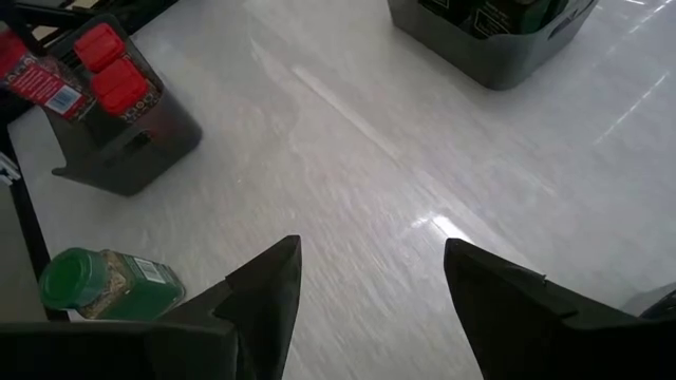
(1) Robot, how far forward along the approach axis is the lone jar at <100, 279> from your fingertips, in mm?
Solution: roughly 127 mm
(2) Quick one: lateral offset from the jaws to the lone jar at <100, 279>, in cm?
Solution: 20 cm left
